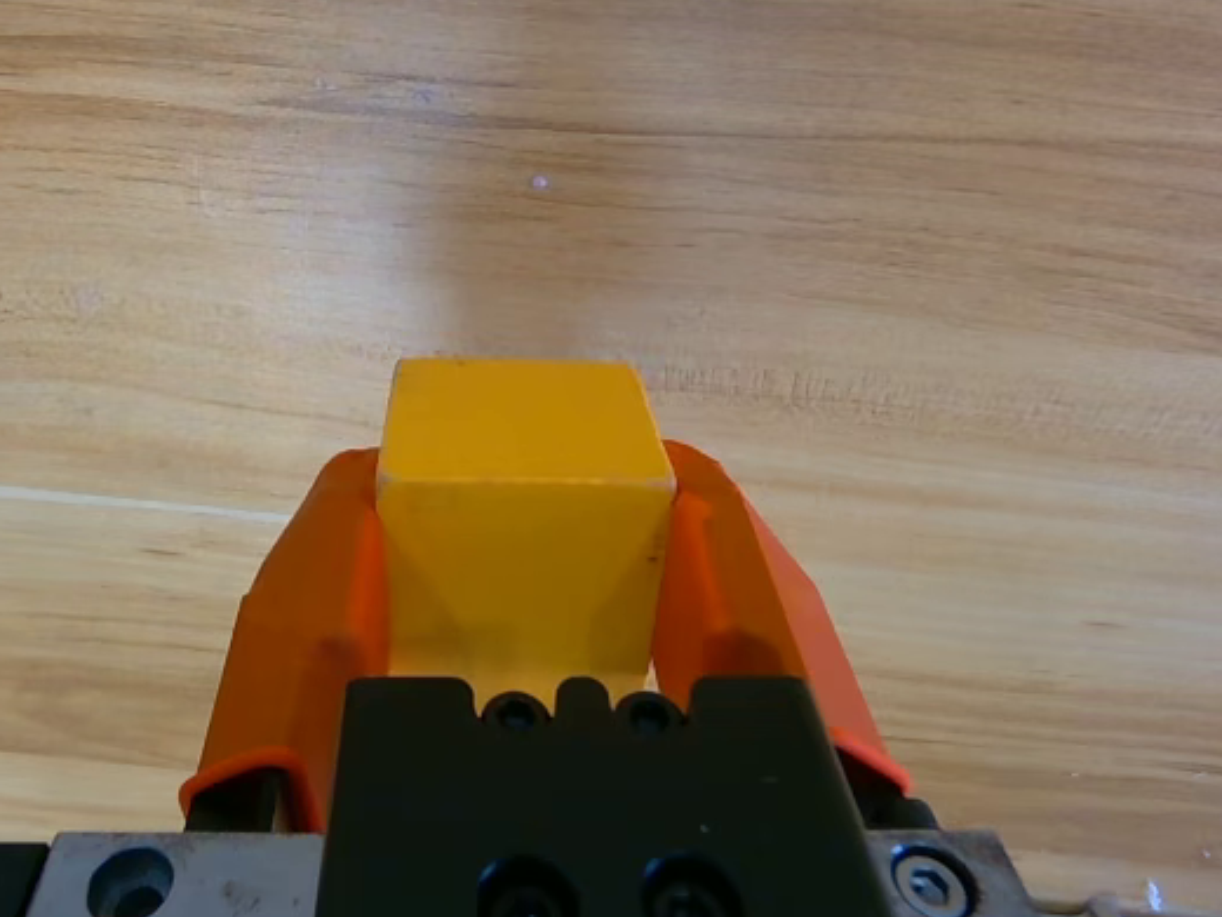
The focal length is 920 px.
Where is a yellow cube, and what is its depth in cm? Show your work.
Location: (527, 483)
Endpoints: (384, 532), (666, 532)
Span in the image = 666 - 384 = 282 px
Physical span ~ 3.9 cm
Distance = focal length * physical span / span in the image = 920 * 3.9 / 282 = 12.7 cm
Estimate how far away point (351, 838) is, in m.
0.069
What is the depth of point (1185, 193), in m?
0.181
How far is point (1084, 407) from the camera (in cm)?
20.3
